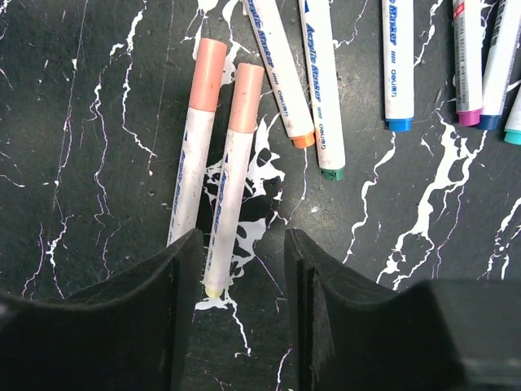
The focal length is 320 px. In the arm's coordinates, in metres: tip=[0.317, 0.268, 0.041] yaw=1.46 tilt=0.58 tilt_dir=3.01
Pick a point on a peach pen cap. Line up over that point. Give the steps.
Peach pen cap: pixel (205, 83)
Going straight down, the gripper lands at: (244, 215)
Error right in the image ≈ -0.016 m
Error up in the image ≈ 0.067 m
Image right, in the arm's axes = (cos(yaw), sin(yaw)) = (cos(1.46), sin(1.46)) = (0.111, 0.994)
Image up, in the arm's axes = (-sin(yaw), cos(yaw)) = (-0.994, 0.111)
Move = error right · image right + error up · image up = -0.016 · (0.111, 0.994) + 0.067 · (-0.994, 0.111) = (-0.068, -0.008) m
New position = tip + move = (0.317, 0.268) + (-0.068, -0.008) = (0.249, 0.260) m
Distance to move = √((-0.068)² + (-0.008)²) = 0.068 m
Lined up before moving (within 0.02 m)? 0.068 ≥ 0.02, so no
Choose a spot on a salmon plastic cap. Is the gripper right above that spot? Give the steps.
Salmon plastic cap: pixel (303, 142)
Going straight down, the gripper lands at: (244, 215)
Error right in the image ≈ 0.029 m
Error up in the image ≈ 0.041 m
Image right, in the arm's axes = (cos(yaw), sin(yaw)) = (cos(1.46), sin(1.46)) = (0.111, 0.994)
Image up, in the arm's axes = (-sin(yaw), cos(yaw)) = (-0.994, 0.111)
Move = error right · image right + error up · image up = 0.029 · (0.111, 0.994) + 0.041 · (-0.994, 0.111) = (-0.038, 0.033) m
New position = tip + move = (0.317, 0.268) + (-0.038, 0.033) = (0.279, 0.301) m
Distance to move = √((-0.038)² + 0.033²) = 0.050 m
Lined up (within 0.02 m)? 0.050 ≥ 0.02, so no
